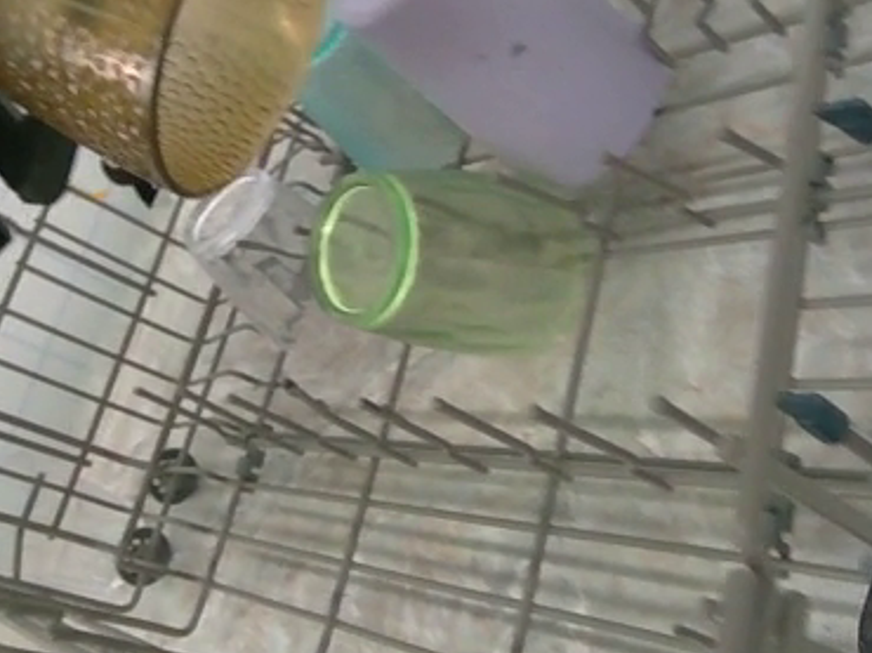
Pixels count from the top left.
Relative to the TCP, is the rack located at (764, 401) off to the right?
Yes.

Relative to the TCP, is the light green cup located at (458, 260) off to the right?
Yes.

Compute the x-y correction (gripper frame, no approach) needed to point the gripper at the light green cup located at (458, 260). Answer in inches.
right: 0.8 and down: 3.4

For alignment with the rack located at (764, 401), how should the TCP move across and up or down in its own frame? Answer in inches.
right: 2.6 and down: 1.0

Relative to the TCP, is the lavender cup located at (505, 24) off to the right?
Yes.

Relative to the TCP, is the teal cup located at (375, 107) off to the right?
No.

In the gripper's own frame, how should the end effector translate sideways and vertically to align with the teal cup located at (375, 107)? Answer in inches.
left: 0.6 and down: 2.2

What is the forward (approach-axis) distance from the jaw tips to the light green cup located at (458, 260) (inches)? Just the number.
10.1

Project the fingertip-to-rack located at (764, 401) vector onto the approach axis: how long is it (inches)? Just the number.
2.9

